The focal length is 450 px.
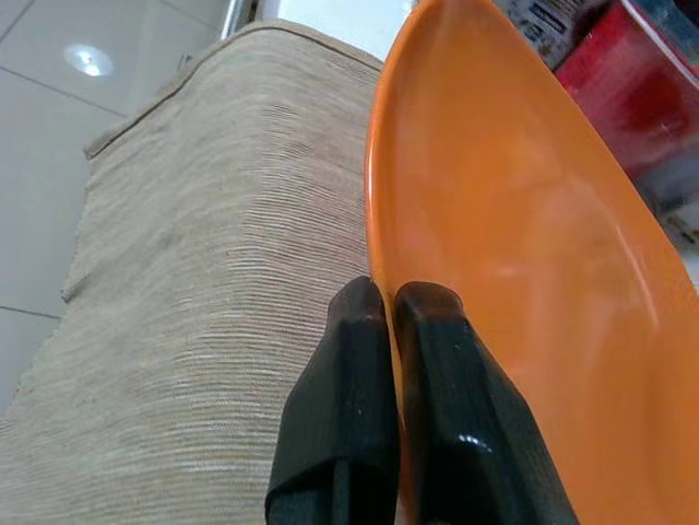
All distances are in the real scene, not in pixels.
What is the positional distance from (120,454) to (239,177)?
0.296ft

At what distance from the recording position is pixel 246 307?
12.2cm

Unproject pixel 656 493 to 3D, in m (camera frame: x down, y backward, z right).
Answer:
(0.086, -0.167, 0.115)

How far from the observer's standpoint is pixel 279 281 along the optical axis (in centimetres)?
13.0

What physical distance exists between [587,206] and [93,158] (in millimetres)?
271

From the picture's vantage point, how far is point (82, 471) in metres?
0.117

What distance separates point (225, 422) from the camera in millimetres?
105

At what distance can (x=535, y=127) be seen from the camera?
19.6 cm

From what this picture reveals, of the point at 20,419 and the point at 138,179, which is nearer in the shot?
the point at 20,419

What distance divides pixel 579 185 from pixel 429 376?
18.0cm

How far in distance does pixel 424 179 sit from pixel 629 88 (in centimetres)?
23.9

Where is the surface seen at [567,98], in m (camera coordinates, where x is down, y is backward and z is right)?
(-0.077, -0.202, 0.100)

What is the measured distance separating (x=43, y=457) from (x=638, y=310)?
243mm

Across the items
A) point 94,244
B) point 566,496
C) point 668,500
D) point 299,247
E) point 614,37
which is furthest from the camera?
point 614,37

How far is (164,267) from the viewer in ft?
0.484

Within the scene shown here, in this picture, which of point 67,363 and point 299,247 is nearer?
point 299,247

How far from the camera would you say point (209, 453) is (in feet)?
0.330

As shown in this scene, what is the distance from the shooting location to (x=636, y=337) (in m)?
0.199

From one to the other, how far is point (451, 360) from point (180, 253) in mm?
105

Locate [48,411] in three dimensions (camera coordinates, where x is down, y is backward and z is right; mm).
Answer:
(50, -153, -105)

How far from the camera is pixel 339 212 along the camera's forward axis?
155 mm

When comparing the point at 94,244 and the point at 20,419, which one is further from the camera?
the point at 94,244

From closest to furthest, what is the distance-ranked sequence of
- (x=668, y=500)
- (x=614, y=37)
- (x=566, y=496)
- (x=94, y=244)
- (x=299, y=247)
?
(x=566, y=496) → (x=299, y=247) → (x=668, y=500) → (x=94, y=244) → (x=614, y=37)
